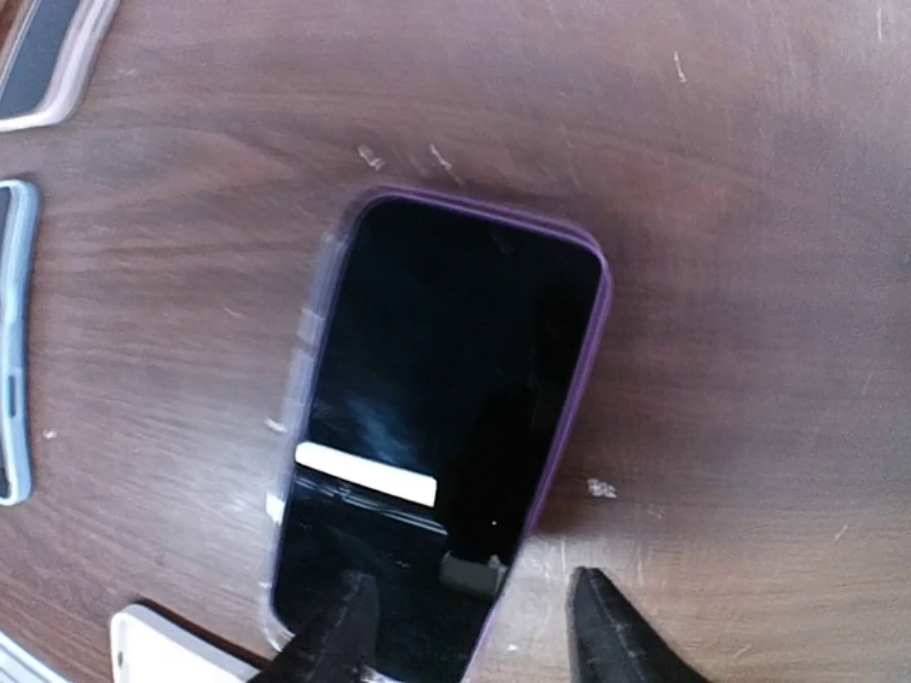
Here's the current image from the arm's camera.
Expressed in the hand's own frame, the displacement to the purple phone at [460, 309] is 0 centimetres to the left, 4 centimetres up and 5 centimetres forward.
